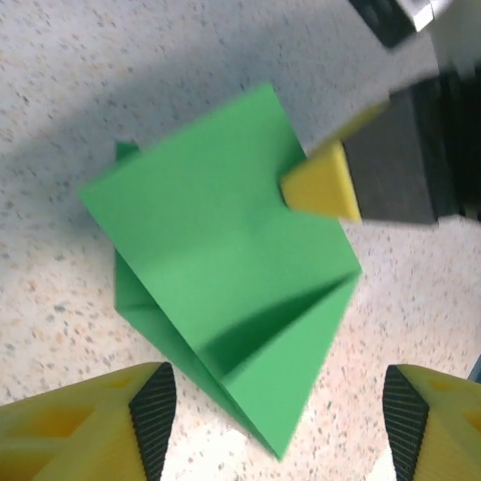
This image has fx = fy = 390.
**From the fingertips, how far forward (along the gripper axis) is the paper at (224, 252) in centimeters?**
9.2

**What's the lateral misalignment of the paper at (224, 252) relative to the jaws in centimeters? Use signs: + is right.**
-2.6

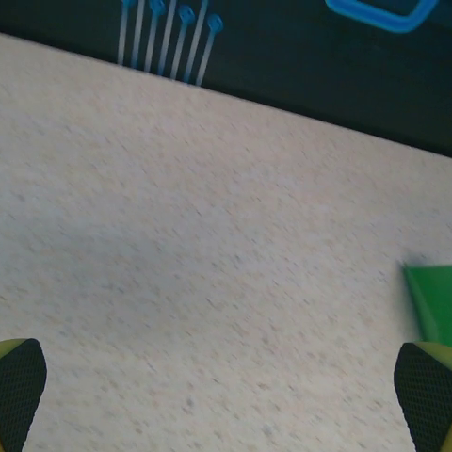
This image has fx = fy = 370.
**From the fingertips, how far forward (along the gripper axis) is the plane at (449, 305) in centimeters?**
23.4

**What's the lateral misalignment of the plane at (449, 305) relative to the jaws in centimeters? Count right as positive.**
23.8

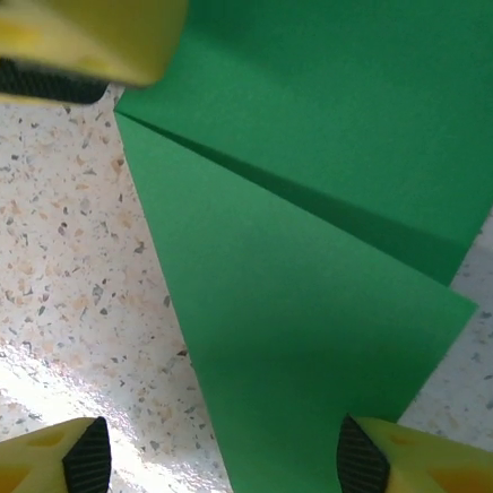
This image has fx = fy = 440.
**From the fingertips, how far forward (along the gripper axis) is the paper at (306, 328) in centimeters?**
2.4

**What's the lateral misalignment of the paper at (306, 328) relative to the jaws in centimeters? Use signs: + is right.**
2.0

